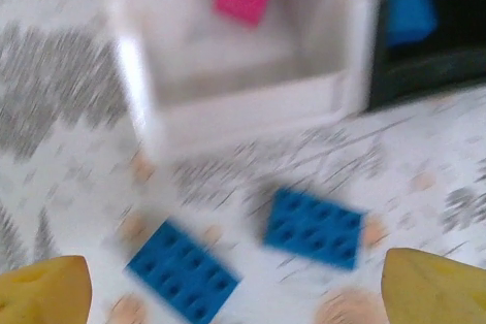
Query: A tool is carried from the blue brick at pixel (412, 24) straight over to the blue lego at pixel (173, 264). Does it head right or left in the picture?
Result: Left.
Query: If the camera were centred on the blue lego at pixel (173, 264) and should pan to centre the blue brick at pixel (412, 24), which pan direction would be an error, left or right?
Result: Left.
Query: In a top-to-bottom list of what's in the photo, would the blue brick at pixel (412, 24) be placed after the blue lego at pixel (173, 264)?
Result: No.
